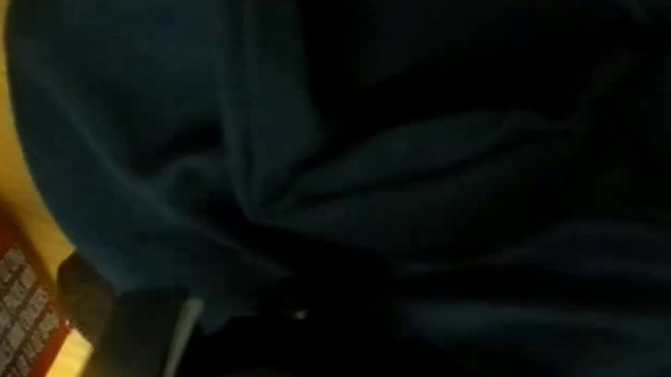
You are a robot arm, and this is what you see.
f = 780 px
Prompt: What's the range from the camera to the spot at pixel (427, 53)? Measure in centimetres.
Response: About 15.9 cm.

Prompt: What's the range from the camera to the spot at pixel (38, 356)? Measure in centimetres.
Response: About 23.4 cm.

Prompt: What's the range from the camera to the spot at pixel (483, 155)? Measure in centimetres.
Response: About 15.0 cm.

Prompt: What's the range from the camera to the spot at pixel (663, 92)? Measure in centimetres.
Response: About 14.8 cm.

